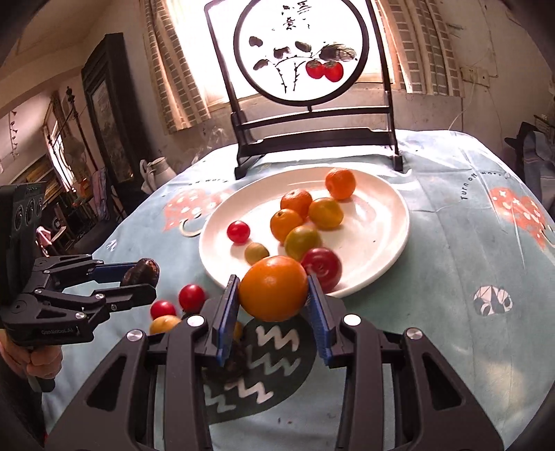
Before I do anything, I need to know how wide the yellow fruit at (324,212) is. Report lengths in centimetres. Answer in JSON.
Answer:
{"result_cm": 3.8}
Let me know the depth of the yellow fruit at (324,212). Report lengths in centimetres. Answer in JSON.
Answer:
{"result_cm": 23.9}
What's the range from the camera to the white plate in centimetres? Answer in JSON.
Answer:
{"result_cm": 22.6}
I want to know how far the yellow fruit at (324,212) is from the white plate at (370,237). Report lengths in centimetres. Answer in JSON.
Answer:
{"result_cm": 6.1}
